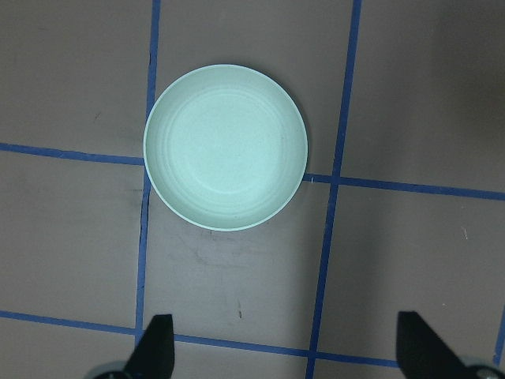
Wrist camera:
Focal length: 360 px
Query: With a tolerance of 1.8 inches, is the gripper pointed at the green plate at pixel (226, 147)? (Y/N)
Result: N
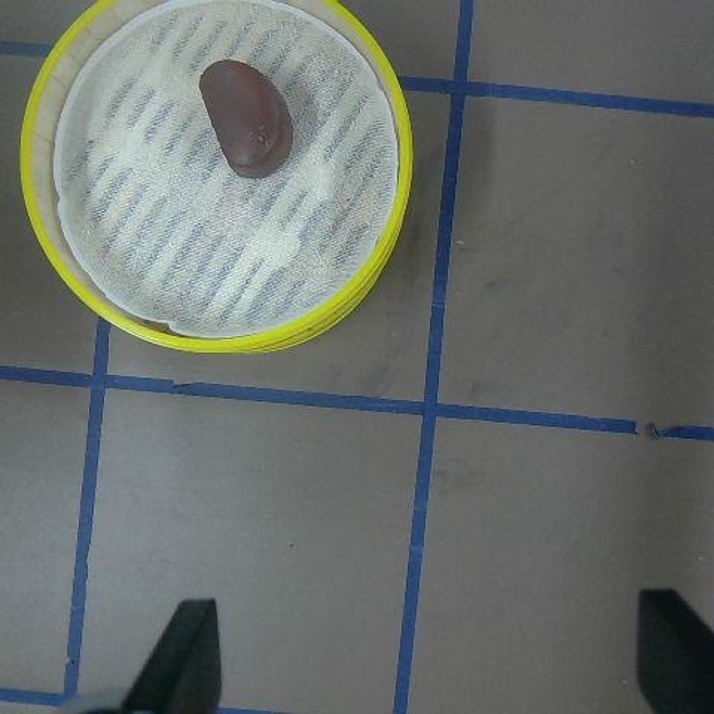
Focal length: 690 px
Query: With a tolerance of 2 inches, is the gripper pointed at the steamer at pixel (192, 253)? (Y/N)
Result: N
